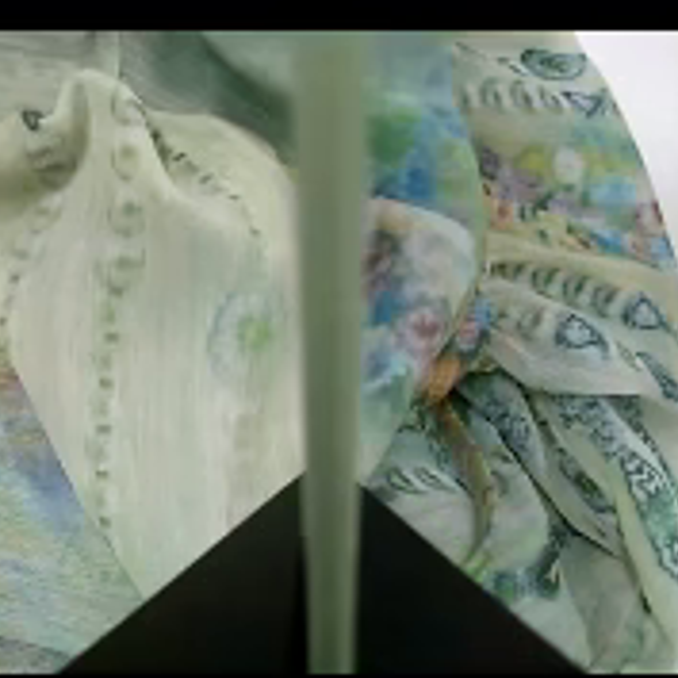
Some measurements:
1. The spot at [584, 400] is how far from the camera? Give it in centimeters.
27.4 cm
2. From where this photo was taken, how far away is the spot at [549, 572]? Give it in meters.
0.248 m
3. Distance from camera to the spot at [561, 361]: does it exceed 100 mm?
yes
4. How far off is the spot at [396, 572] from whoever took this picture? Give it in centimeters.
8.1 cm
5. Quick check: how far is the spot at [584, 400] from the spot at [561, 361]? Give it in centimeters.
1.6 cm
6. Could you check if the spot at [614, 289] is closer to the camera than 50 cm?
yes
